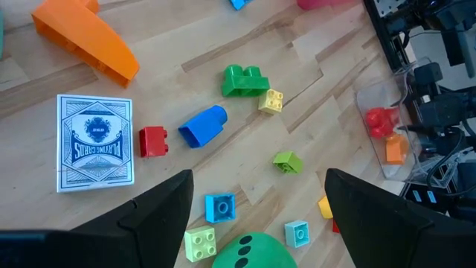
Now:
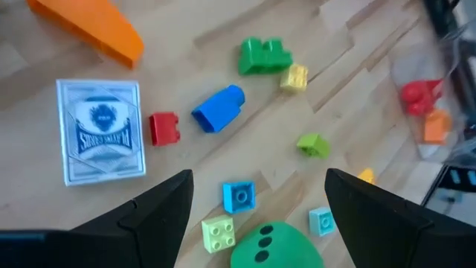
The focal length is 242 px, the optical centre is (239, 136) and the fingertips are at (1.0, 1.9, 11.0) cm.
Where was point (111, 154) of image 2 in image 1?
[103, 163]
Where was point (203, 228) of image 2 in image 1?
[185, 237]
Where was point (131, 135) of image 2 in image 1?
[122, 146]
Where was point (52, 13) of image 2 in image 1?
[58, 35]
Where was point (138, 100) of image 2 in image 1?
[131, 115]
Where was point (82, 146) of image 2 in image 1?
[75, 155]
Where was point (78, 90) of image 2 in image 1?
[76, 104]
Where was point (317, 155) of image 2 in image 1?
[292, 172]
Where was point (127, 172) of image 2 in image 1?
[117, 181]
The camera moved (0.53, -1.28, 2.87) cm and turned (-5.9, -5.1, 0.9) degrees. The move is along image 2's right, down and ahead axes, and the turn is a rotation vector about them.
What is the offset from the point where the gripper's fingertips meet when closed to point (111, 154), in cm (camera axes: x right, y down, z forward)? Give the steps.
In image 1: (103, 163)
Lens distortion: small
Corrected for the turn = (103, 163) rotated by (5.9, 5.1, -0.9) degrees = (131, 139)
Parallax in x = 131 − 111 = 20 px
Pixels from centre = 131 − 239 = -108 px
Depth = (focal length × move right − pixels from centre × move ahead) ÷ parallax = (242 × 0.53 − (-108) × 2.87) ÷ 20 = (128.26 − (-309.96)) ÷ 20 = 438.22 ÷ 20 = 21.9 cm
Right of the camera = (x − centre x) × depth ÷ focal length = (111 − 239) × 21.9 ÷ 242 = -11.6 cm
Down from the camera = (y − centre y) × depth ÷ focal length = (154 − 136) × 21.9 ÷ 242 = 1.6 cm
Offset = (right, down, depth) − fingertips = (-11.6, 1.6, 21.9) − (1.0, 1.9, 11.0) = (-12.6, -0.3, 10.9) cm
Between the fingers? no
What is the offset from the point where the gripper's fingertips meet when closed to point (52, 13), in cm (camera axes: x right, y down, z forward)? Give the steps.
In image 1: (58, 35)
Lens distortion: small
Corrected for the turn = (58, 35) rotated by (5.9, 5.1, -0.9) degrees = (80, 14)
Parallax in x = 80 − 52 = 28 px
Pixels from centre = 80 − 239 = -159 px
Depth = (focal length × move right − pixels from centre × move ahead) ÷ parallax = (242 × 0.53 − (-159) × 2.87) ÷ 28 = (128.26 − (-456.33)) ÷ 28 = 584.59 ÷ 28 = 20.9 cm
Right of the camera ≈ -16.4 cm
Down from the camera ≈ -10.8 cm
Offset = (right, down, depth) − fingertips = (-16.4, -10.8, 20.9) − (1.0, 1.9, 11.0) = (-17.4, -12.7, 9.9) cm
Between the fingers? no
